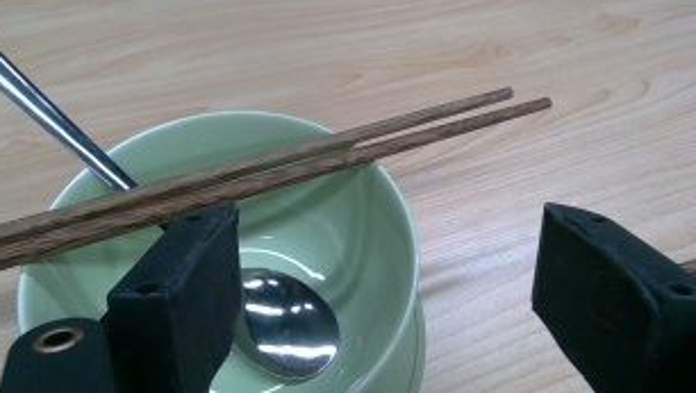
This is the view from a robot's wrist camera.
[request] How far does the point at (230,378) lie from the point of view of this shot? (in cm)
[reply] Roughly 18.4 cm.
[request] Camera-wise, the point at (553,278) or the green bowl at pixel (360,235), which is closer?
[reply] The point at (553,278) is closest.
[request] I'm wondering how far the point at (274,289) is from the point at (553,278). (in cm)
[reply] approx 11.5 cm
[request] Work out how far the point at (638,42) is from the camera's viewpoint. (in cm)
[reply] About 36.3 cm.
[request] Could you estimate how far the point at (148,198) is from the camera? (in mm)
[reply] About 156 mm from the camera.
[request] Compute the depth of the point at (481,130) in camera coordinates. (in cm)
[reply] The point at (481,130) sits about 29.5 cm away.
